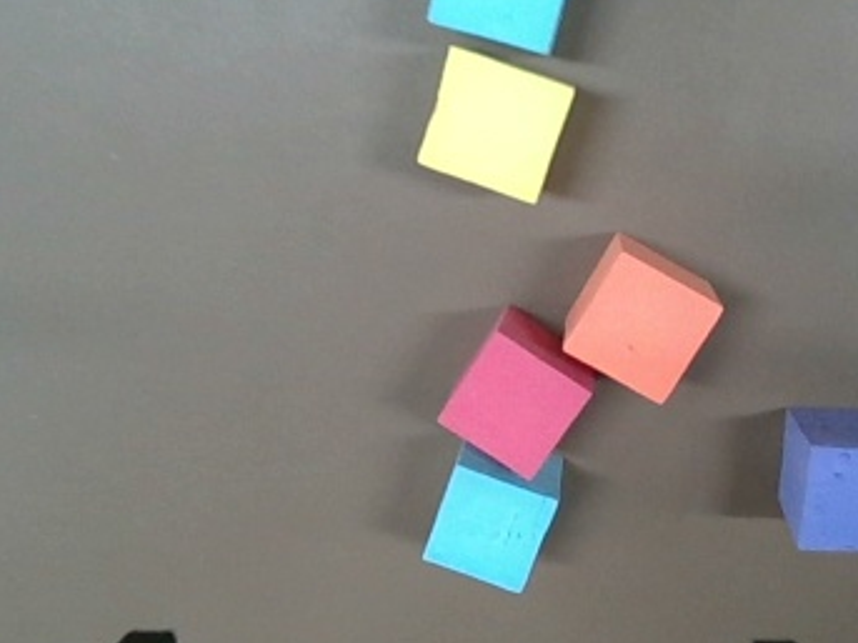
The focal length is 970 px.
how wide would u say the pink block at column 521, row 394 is The pink block at column 521, row 394: about 60 millimeters.
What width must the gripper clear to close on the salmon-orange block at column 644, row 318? Best guess: 65 millimeters.
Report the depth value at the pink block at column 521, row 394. 506 millimeters from the camera.
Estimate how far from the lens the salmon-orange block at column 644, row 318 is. Its depth is about 489 millimeters.
